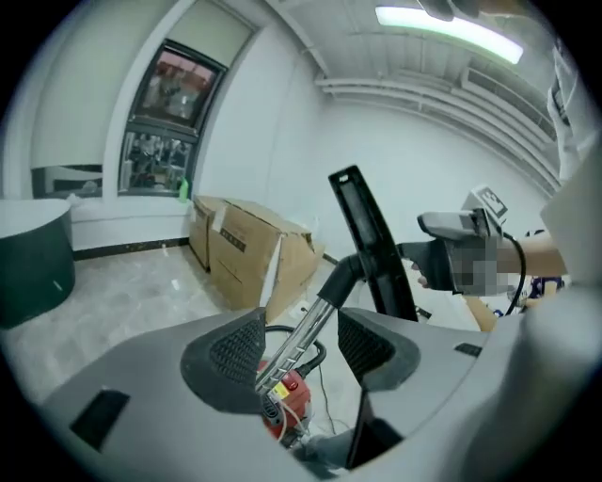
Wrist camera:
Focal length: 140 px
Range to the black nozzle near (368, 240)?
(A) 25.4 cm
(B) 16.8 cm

B

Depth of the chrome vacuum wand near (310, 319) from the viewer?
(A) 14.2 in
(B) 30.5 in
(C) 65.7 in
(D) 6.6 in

D

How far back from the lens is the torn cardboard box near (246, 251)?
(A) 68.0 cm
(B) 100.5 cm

A

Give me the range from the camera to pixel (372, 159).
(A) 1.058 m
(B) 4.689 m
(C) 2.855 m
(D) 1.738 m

D

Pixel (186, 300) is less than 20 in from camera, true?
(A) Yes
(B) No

B

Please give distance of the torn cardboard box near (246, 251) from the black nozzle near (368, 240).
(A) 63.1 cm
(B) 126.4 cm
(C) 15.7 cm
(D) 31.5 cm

A

